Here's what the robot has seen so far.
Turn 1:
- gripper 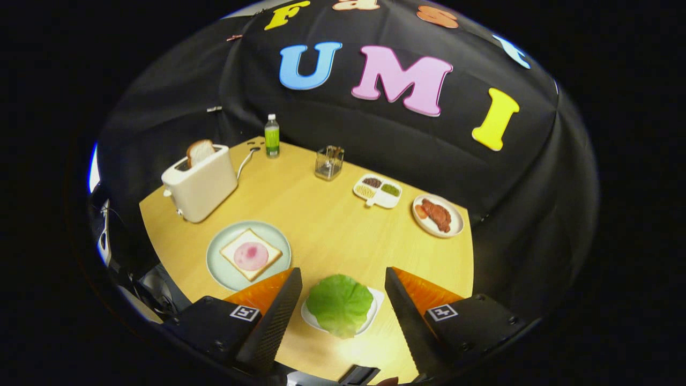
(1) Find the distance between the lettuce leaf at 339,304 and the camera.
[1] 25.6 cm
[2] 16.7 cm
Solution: 1
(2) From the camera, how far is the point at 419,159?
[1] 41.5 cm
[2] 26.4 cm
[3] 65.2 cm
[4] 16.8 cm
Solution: 3
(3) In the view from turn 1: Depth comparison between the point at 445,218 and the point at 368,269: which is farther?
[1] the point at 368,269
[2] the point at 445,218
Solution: 2
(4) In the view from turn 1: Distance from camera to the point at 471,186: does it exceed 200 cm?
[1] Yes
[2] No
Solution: 2
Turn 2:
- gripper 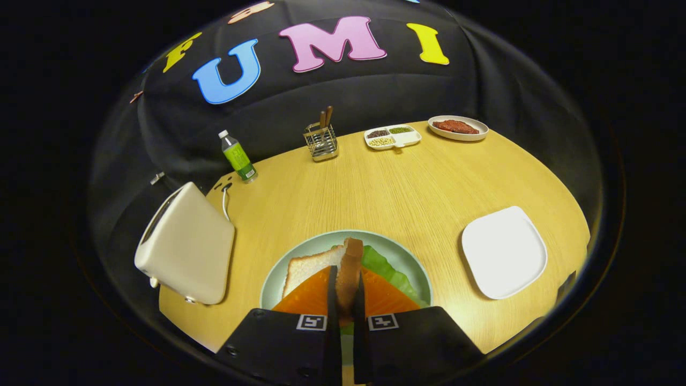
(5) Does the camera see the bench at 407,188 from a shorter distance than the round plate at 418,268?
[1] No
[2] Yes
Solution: 1
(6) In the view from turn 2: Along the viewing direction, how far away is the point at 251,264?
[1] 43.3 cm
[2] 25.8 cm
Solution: 2
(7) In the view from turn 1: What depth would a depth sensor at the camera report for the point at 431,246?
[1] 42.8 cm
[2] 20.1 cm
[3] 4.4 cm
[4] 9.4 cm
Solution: 1
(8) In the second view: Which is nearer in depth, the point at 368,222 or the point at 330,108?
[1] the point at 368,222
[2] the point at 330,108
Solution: 1
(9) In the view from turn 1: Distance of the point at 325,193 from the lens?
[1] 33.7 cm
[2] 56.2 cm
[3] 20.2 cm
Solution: 2
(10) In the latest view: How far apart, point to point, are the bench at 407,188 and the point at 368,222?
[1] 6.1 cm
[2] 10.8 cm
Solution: 2
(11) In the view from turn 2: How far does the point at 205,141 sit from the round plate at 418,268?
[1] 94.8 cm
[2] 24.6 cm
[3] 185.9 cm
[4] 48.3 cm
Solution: 1
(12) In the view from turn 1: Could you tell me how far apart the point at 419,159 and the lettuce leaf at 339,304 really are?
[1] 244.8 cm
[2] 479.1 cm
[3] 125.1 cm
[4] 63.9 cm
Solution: 4
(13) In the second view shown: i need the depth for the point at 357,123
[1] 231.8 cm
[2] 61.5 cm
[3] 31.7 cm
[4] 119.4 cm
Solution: 2
